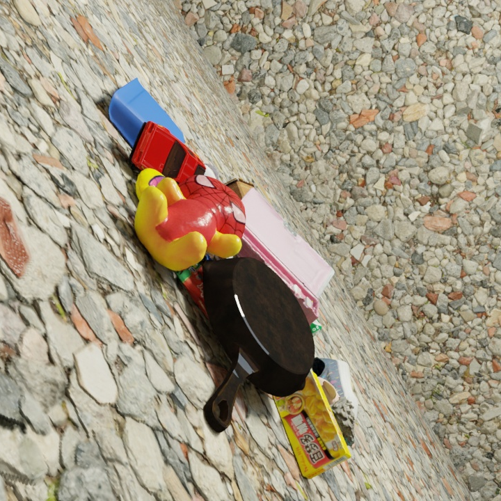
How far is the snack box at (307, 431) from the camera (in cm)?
98.8
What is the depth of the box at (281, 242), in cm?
113.7
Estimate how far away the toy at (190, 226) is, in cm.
92.4
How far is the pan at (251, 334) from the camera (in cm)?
89.2
